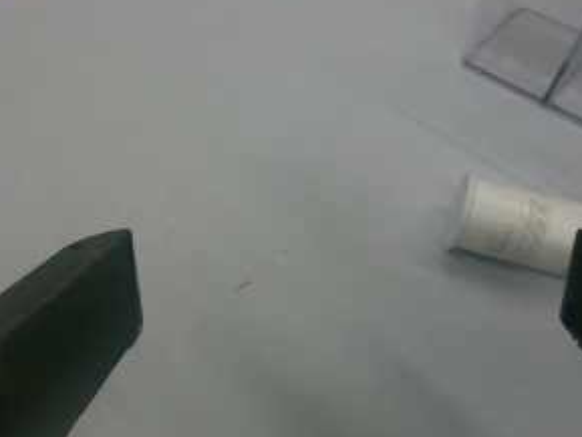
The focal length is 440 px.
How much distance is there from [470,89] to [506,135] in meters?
0.03

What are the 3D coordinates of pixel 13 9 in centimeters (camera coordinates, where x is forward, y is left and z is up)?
(24.7, 15.3, 11.6)

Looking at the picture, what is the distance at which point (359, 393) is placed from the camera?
13.0cm

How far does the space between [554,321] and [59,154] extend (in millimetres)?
199

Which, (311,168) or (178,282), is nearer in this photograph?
(178,282)

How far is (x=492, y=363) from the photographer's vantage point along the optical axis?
0.13m

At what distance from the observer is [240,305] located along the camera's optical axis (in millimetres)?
147

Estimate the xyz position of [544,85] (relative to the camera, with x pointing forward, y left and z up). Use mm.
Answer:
(190, -114, 60)

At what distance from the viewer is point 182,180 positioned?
0.18 meters

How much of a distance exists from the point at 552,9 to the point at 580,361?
18.3 cm

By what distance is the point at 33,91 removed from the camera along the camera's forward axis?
210 millimetres

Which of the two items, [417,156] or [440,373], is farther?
[417,156]

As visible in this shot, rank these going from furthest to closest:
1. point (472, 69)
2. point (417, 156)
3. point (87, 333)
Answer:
point (472, 69) → point (417, 156) → point (87, 333)

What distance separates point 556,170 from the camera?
0.546 ft

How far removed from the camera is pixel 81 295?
72 mm

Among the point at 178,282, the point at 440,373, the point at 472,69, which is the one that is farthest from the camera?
the point at 472,69

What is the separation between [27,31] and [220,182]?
15.3 cm

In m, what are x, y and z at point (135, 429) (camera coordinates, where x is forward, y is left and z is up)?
(0.129, 0.045, -0.061)

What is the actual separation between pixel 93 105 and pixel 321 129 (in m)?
0.10

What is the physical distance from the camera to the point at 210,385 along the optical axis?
5.28 inches

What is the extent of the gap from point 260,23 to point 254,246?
0.13 meters

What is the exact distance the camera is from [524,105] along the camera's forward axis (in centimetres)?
18.5

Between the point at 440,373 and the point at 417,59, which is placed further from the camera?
the point at 417,59
